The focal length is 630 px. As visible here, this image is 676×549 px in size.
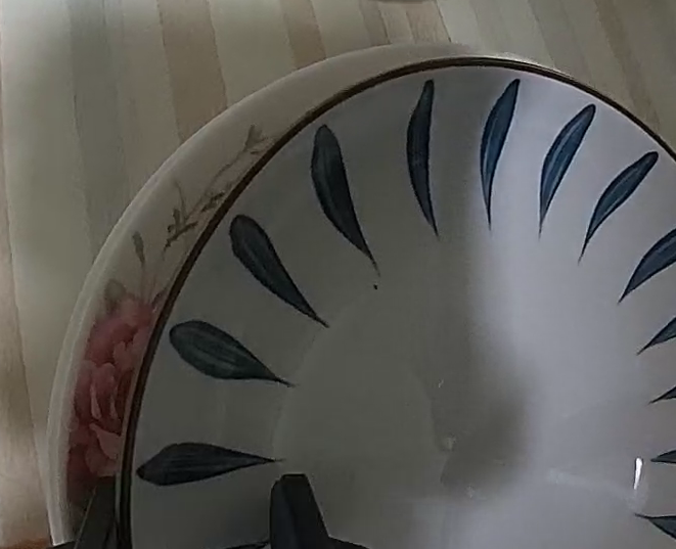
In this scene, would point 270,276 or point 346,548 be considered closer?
point 346,548

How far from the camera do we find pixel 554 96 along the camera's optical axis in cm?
13.8

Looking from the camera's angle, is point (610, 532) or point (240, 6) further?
point (240, 6)

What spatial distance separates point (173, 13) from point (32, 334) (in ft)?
0.366

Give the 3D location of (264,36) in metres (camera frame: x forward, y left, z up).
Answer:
(0.194, 0.021, 0.078)

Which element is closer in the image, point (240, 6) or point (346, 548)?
point (346, 548)

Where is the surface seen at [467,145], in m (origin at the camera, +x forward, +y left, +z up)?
(0.142, -0.031, 0.030)

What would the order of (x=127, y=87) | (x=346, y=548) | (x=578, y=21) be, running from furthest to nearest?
(x=578, y=21) → (x=127, y=87) → (x=346, y=548)

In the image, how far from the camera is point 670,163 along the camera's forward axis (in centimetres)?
14.2

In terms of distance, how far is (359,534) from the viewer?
0.461 ft

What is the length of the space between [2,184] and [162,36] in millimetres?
69

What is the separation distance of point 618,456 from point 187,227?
12.9cm

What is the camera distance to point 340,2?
20.6 centimetres

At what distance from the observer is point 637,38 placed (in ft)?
0.824

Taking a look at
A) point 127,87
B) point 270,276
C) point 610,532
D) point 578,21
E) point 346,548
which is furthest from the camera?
point 578,21

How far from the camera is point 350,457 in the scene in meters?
0.142

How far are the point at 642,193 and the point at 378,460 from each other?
95 mm

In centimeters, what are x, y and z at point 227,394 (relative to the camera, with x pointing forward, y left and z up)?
(11.9, 2.1, -2.3)

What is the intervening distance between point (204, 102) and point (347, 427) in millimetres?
105

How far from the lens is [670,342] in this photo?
0.152 m

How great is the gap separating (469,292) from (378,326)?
0.085ft

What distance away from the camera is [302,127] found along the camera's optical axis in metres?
0.112

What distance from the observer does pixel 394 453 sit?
0.483ft
